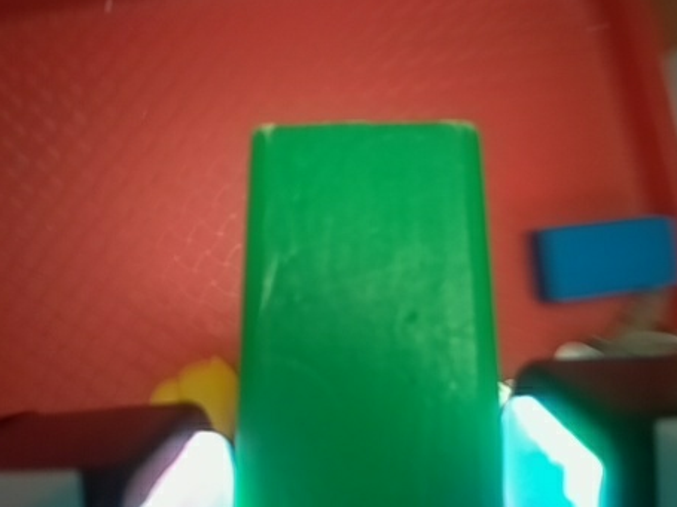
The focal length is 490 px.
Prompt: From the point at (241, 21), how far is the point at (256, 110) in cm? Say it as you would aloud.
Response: Four centimetres

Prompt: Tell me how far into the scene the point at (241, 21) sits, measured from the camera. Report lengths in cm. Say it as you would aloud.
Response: Twenty centimetres

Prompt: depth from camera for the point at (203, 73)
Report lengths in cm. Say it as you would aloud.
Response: Twenty centimetres

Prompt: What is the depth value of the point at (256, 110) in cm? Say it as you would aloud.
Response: Twenty centimetres

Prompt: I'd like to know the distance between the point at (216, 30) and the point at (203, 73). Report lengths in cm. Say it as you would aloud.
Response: Two centimetres

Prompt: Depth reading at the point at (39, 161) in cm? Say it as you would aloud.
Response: Nineteen centimetres

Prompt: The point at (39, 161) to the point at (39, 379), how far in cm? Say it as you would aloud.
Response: Eight centimetres

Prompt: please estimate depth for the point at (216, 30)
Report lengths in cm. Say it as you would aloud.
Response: Twenty centimetres

